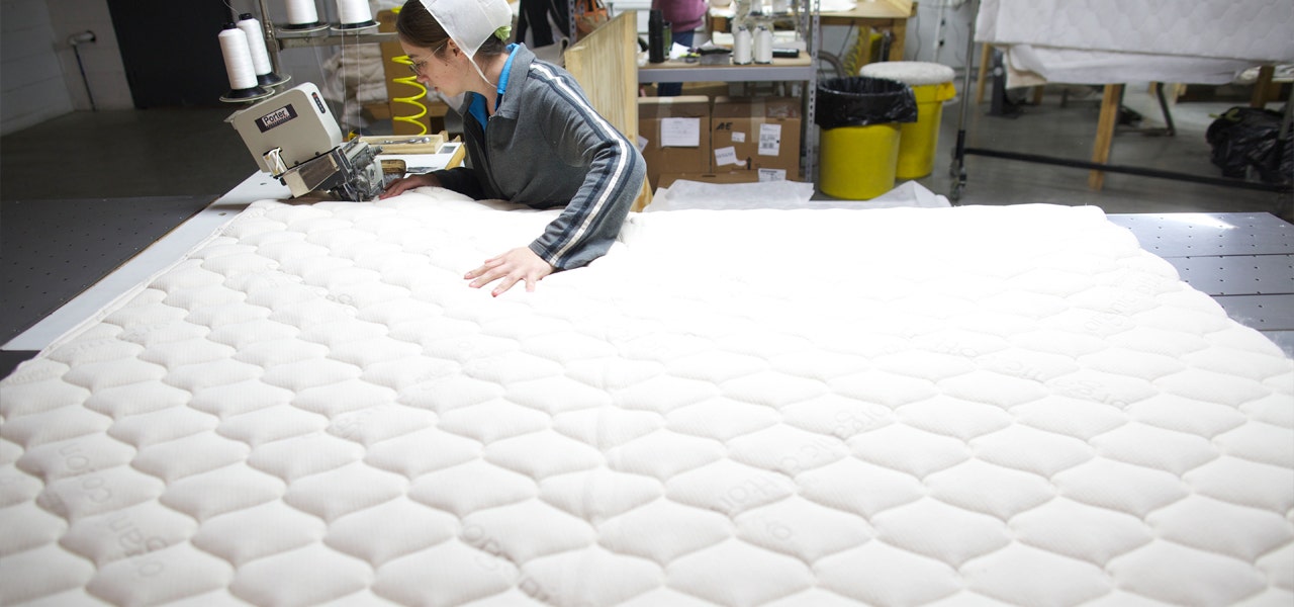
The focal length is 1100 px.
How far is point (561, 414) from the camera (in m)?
2.543
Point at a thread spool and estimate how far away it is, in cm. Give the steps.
Location: (240, 66)
Edges: (227, 23), (248, 100)
Apparent size = sqrt((248 - 227)**2 + (100 - 23)**2) = 80 px
True size ~ 24.5 cm
Depth = focal length * true size / apparent size = 1100 * 24.5 / 80 = 336.9 cm
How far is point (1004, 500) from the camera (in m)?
2.343
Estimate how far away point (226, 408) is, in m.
2.579
